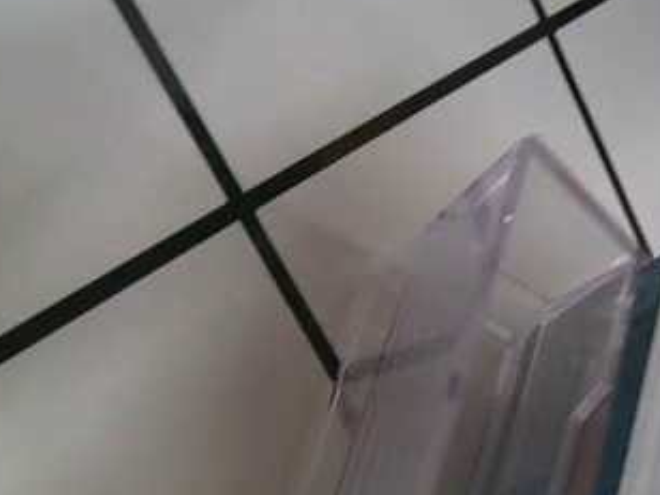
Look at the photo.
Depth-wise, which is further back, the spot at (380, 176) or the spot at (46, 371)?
The spot at (380, 176) lies farther out.
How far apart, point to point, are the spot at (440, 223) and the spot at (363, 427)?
Straight line: 1.9 inches.
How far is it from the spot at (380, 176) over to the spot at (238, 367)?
It's about 2.0 inches.
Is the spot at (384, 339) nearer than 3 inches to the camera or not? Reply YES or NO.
NO
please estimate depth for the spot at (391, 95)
Roughly 7.3 inches.
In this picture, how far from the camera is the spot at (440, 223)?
The spot at (440, 223) sits about 7.4 inches away.
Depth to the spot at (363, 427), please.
Somewhere near 6.5 inches.
